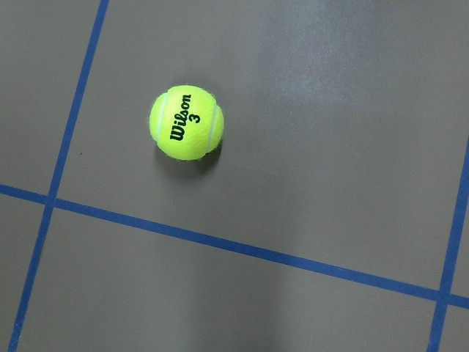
the Wilson tennis ball width	0.064 metres
the Wilson tennis ball distance to camera	0.289 metres
